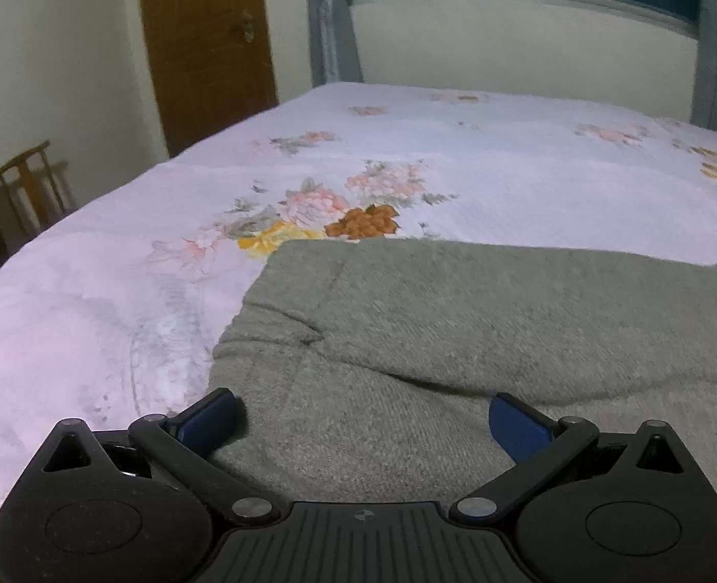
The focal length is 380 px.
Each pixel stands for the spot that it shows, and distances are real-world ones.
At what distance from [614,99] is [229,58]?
1799 mm

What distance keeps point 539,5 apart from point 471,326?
1.692 m

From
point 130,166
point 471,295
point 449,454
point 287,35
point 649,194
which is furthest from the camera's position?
point 130,166

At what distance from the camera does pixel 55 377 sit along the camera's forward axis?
0.184 m

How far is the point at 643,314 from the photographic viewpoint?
6.14 inches

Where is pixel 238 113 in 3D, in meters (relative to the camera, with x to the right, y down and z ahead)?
(-0.616, -0.920, 1.760)

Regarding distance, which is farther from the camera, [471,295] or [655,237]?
[655,237]

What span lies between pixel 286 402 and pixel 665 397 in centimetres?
15.7

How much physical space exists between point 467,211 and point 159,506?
0.307 meters

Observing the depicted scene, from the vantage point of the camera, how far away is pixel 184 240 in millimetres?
321

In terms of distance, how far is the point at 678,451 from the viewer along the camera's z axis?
0.203 ft

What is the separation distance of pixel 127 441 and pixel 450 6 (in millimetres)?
1753

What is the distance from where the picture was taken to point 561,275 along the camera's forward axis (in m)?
0.182

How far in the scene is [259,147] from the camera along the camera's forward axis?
55.4cm

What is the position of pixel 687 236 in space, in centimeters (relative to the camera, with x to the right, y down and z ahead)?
(29.3, -5.4, 24.7)

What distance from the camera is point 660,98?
1.112 metres

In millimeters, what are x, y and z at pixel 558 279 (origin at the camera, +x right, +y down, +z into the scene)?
(103, -7, 179)

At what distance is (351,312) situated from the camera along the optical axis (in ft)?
0.527

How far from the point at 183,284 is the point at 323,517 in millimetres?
239

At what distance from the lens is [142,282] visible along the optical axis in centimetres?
26.7

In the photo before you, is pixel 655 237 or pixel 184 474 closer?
pixel 184 474

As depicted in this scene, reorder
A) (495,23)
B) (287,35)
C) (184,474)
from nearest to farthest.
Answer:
(184,474)
(495,23)
(287,35)

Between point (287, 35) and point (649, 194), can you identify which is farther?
point (287, 35)
